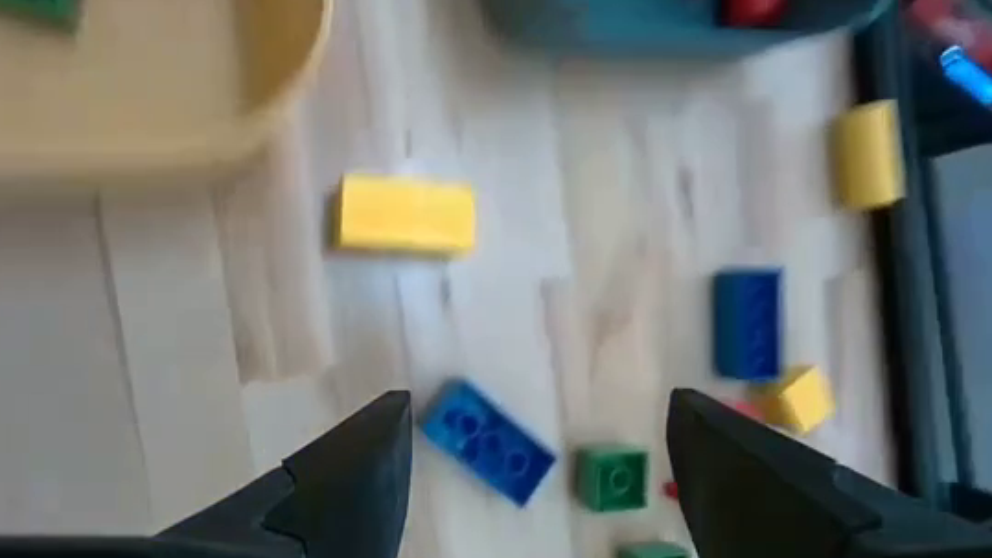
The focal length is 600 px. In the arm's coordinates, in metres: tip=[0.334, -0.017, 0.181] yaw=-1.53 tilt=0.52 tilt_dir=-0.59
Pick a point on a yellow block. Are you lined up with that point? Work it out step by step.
Yellow block: at (407, 216)
Spot straight below the gripper: (375, 377)
Gap right in the picture ≈ 0.008 m
Gap up in the picture ≈ 0.072 m
Picture right, in the arm's axes = (cos(yaw), sin(yaw)) = (cos(-1.53), sin(-1.53)) = (0.041, -0.999)
Picture up, in the arm's axes = (-sin(yaw), cos(yaw)) = (0.999, 0.041)
Move = gap right × picture right + gap up × picture up = 0.008 × (0.041, -0.999) + 0.072 × (0.999, 0.041) = (0.072, -0.005) m
New position = tip + move = (0.334, -0.017) + (0.072, -0.005) = (0.406, -0.022) m
Distance to move = √(0.072² + (-0.005)²) = 0.072 m
Lined up (within 0.02 m)? 0.072 ≥ 0.02, so no
